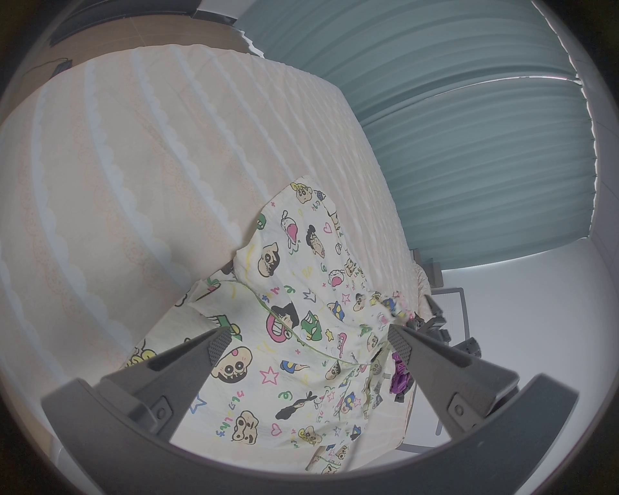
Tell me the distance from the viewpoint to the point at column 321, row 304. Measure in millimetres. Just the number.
266
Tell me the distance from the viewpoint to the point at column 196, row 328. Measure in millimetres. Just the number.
128
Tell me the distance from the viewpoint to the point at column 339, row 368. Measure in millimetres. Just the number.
277
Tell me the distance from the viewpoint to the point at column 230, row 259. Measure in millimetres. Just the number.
175
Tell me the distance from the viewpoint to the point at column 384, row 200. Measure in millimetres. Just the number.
838
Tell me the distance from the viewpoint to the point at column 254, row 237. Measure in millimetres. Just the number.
194
